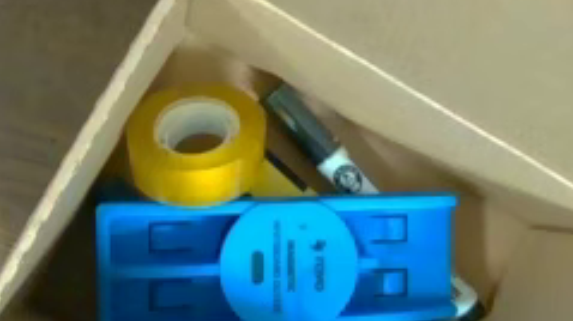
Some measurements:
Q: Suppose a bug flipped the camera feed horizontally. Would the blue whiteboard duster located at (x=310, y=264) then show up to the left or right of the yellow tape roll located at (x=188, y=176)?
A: left
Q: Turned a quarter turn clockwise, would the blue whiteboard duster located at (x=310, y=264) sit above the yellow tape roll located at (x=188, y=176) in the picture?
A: no
